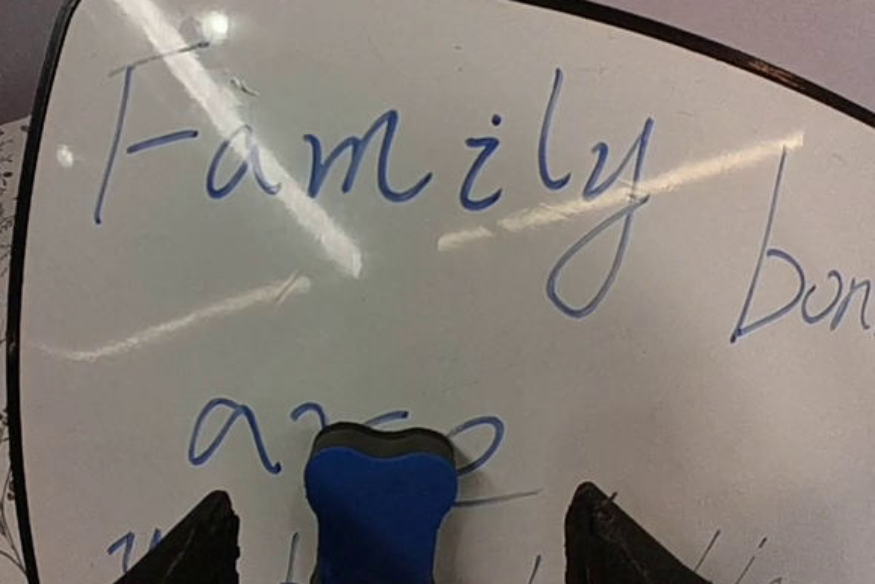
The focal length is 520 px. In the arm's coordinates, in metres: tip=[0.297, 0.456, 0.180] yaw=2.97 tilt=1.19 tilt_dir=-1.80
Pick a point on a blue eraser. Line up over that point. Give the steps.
Blue eraser: pixel (380, 488)
Where the gripper would land: (386, 541)
Gap right in the image ~ -0.002 m
Gap up in the image ~ 0.012 m
Image right, in the arm's axes = (cos(yaw), sin(yaw)) = (cos(2.97), sin(2.97)) = (-0.985, 0.171)
Image up, in the arm's axes = (-sin(yaw), cos(yaw)) = (-0.171, -0.985)
Move = gap right * image right + gap up * image up = -0.002 * (-0.985, 0.171) + 0.012 * (-0.171, -0.985) = (0.000, -0.012) m
Goal = tip + move = (0.297, 0.456) + (0.000, -0.012) = (0.297, 0.444) m
Length of the move = sqrt(0.000**2 + (-0.012)**2) = 0.012 m
Already lined up (within 0.02 m)? 0.012 < 0.02, so yes
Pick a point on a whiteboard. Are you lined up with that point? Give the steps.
Whiteboard: pixel (537, 225)
Where the gripper would land: (386, 541)
Gap right in the image ~ 0.036 m
Gap up in the image ~ 0.069 m
Image right, in the arm's axes = (cos(yaw), sin(yaw)) = (cos(2.97), sin(2.97)) = (-0.985, 0.171)
Image up, in the arm's axes = (-sin(yaw), cos(yaw)) = (-0.171, -0.985)
Move = gap right * image right + gap up * image up = 0.036 * (-0.985, 0.171) + 0.069 * (-0.171, -0.985) = (-0.047, -0.062) m
Goal = tip + move = (0.297, 0.456) + (-0.047, -0.062) = (0.250, 0.394) m
Length of the move = sqrt((-0.047)**2 + (-0.062)**2) = 0.078 m
Lined up (within 0.02 m)? 0.078 >= 0.02, so no
